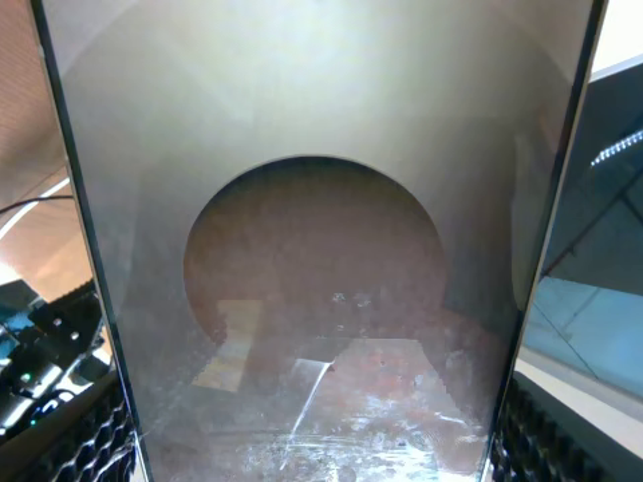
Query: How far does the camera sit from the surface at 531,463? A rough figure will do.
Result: 8 cm.
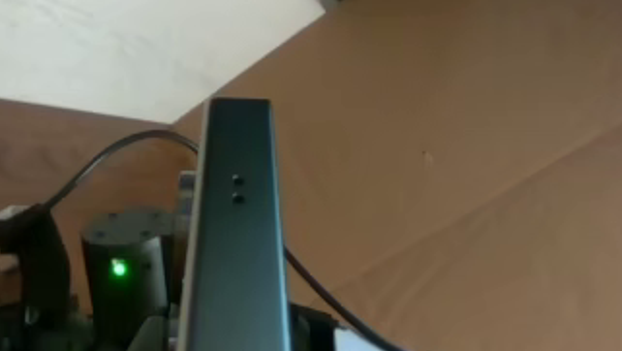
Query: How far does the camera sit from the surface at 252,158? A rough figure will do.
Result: 10 cm.
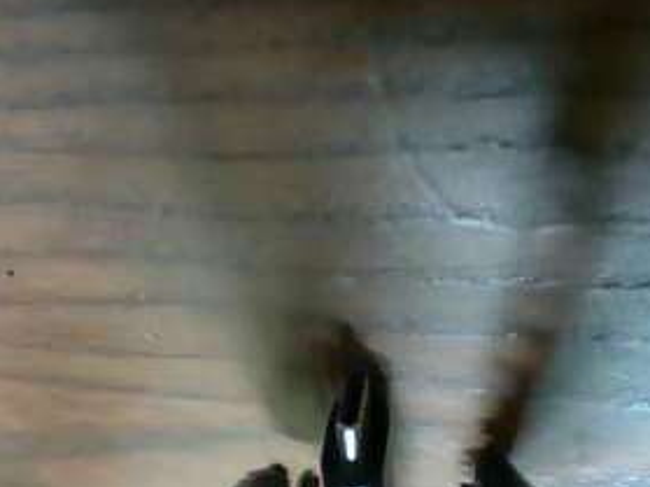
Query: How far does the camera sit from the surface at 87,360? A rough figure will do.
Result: 9 cm.
